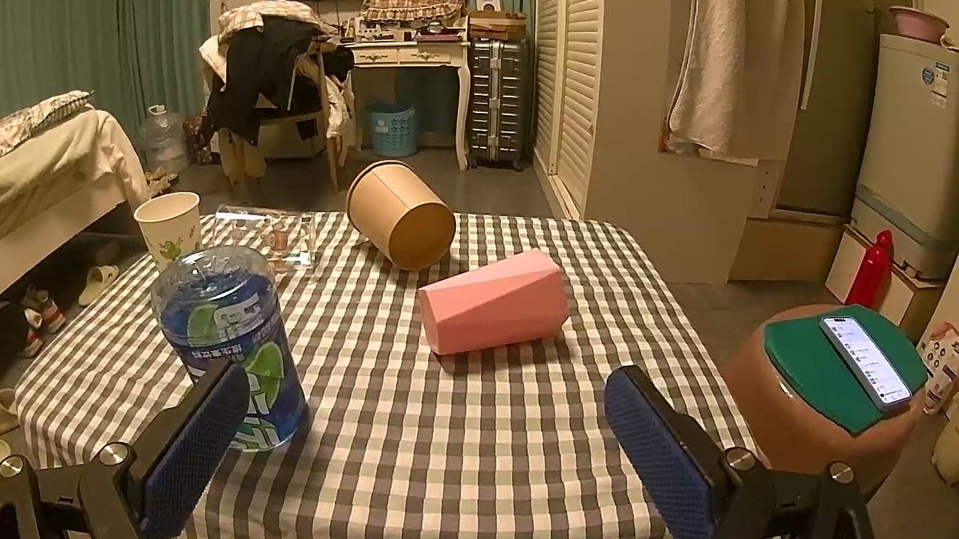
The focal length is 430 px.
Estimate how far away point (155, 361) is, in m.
0.28
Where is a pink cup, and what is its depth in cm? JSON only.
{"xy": [492, 310], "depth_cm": 28.2}
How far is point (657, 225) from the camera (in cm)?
119.4
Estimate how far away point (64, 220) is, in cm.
102.1
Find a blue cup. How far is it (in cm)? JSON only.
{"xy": [235, 345], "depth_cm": 18.9}
